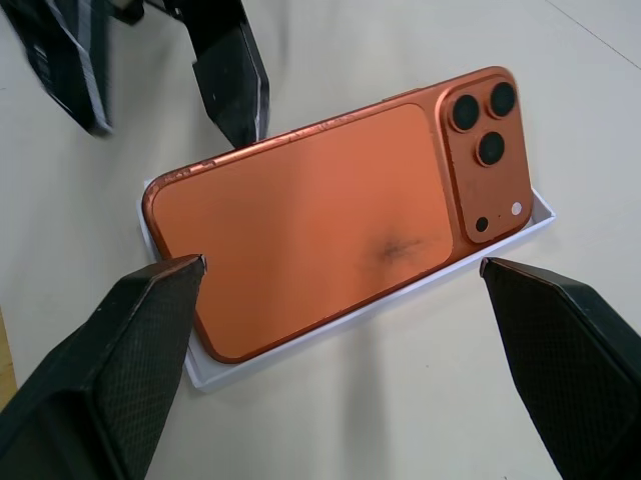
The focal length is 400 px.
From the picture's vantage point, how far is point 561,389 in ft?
0.225

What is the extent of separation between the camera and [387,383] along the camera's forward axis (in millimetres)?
167

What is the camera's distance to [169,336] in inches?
3.04

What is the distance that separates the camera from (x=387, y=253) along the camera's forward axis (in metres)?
0.178

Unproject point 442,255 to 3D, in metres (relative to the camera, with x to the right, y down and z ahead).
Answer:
(0.060, 0.008, 0.187)

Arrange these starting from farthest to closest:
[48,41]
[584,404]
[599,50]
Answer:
[599,50], [48,41], [584,404]

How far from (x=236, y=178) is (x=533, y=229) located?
0.151 meters

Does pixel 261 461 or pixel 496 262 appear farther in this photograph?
pixel 261 461

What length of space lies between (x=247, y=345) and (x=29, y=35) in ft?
0.411

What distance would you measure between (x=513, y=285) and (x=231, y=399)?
125 mm

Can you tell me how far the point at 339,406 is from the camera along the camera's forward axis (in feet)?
0.538

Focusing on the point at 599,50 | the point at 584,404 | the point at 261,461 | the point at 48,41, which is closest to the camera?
the point at 584,404

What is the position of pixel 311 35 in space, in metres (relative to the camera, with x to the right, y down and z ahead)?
(-0.002, -0.143, 0.276)

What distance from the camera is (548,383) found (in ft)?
0.237

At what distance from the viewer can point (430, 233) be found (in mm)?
184

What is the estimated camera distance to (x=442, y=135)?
184 millimetres

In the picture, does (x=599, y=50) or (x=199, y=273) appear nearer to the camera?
(x=199, y=273)

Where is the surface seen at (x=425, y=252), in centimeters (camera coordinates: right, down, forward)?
(5.1, 0.6, 18.4)

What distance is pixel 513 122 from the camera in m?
0.192

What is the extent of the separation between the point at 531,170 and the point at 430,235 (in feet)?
0.276

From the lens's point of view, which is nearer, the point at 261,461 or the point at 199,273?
the point at 199,273
